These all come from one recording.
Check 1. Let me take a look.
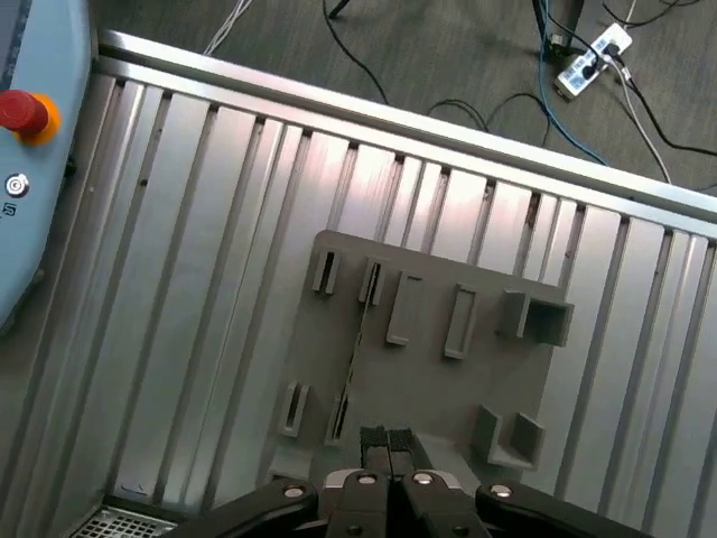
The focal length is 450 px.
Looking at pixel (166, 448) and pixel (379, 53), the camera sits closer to pixel (166, 448).
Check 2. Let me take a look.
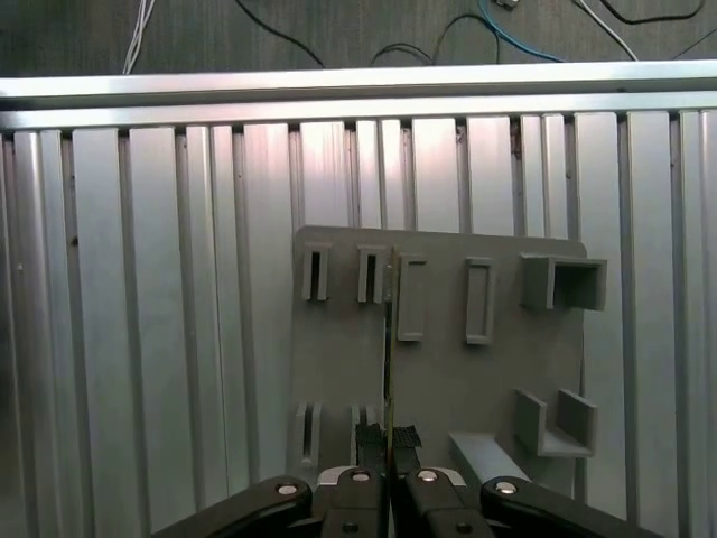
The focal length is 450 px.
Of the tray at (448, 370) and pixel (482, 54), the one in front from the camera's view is the tray at (448, 370).
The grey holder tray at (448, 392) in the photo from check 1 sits 0.355 m from the camera.
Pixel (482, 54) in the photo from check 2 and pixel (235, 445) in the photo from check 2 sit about 1.153 m from each other.
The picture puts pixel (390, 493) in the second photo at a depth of 0.128 m.
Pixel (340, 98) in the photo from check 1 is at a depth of 0.365 m.
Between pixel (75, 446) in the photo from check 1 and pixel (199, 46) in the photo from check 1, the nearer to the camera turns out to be pixel (75, 446) in the photo from check 1.
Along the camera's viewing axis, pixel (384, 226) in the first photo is 0.371 m out.
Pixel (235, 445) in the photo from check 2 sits 0.315 m from the camera.
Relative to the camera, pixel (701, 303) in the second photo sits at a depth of 0.324 m.
